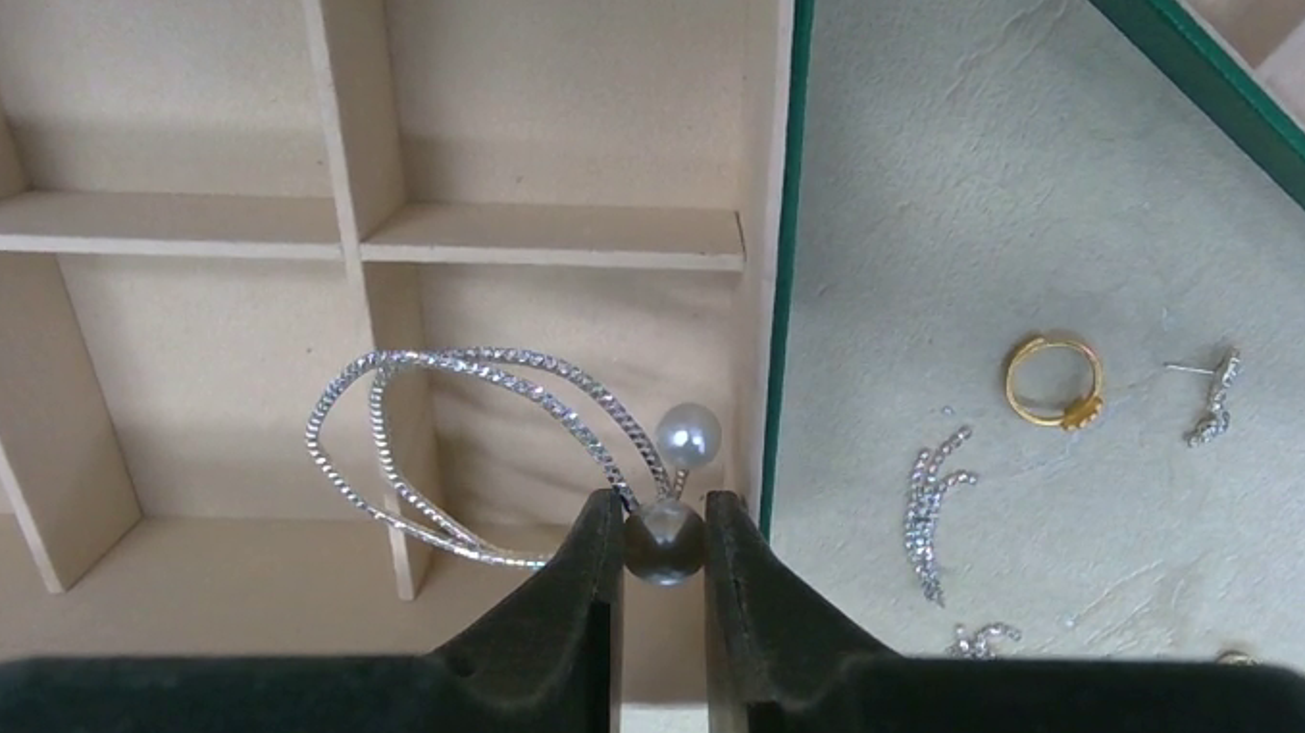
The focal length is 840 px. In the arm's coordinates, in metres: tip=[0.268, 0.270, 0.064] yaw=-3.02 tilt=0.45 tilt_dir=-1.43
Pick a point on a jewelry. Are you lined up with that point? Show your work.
Jewelry: pixel (1082, 408)
Going straight down, the gripper lands at: (670, 396)
Gap right in the image ≈ 0.097 m
Gap up in the image ≈ -0.004 m
Image right, in the arm's axes = (cos(yaw), sin(yaw)) = (cos(-3.02), sin(-3.02)) = (-0.993, -0.121)
Image up, in the arm's axes = (-sin(yaw), cos(yaw)) = (0.121, -0.993)
Move = gap right × image right + gap up × image up = 0.097 × (-0.993, -0.121) + (-0.004) × (0.121, -0.993) = (-0.097, -0.008) m
Goal = tip + move = (0.268, 0.270) + (-0.097, -0.008) = (0.171, 0.262) m
Distance to move = √((-0.097)² + (-0.008)²) = 0.097 m
Lined up (within 0.02 m)? 0.097 ≥ 0.02, so no
